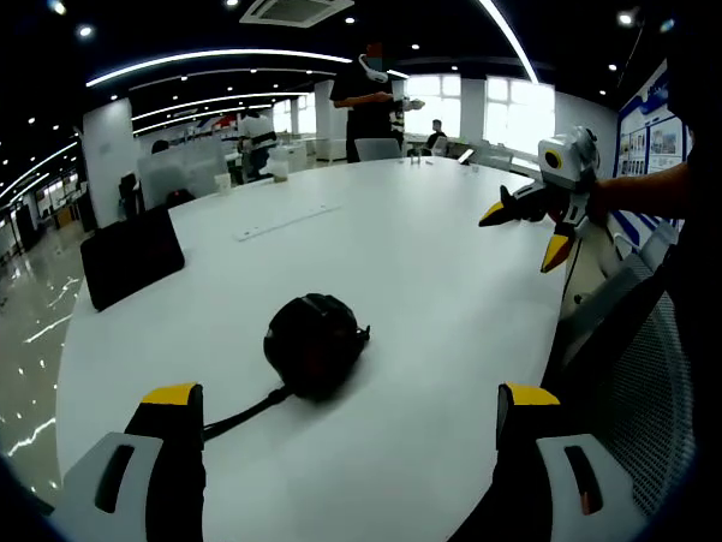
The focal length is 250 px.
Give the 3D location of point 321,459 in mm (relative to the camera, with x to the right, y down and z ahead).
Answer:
(-33, 158, 168)

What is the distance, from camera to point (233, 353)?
259mm

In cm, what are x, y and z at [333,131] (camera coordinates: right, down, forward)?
(-67.4, -344.5, 557.2)

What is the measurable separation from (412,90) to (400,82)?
45.7cm

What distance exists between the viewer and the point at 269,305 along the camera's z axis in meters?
0.336

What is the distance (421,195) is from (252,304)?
0.688 m

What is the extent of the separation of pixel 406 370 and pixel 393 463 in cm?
10.3

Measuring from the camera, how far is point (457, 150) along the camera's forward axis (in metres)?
4.688

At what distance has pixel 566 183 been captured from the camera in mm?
230

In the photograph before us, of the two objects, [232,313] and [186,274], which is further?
[186,274]

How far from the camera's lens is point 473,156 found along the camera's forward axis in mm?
2270

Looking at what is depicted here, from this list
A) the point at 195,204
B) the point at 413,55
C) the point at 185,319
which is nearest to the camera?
the point at 185,319

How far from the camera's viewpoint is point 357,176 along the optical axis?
1096 millimetres

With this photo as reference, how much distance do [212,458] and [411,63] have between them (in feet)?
21.594

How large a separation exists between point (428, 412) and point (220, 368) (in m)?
0.226

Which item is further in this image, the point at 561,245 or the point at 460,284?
the point at 460,284

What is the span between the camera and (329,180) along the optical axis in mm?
1021

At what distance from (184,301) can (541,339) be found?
532mm

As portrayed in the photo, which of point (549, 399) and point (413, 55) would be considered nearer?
point (549, 399)

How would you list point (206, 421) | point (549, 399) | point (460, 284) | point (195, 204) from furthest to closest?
point (195, 204), point (460, 284), point (206, 421), point (549, 399)

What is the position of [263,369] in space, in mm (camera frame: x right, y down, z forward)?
(-105, 107, 245)

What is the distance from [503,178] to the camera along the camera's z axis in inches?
52.67

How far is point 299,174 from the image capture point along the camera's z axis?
1153 mm
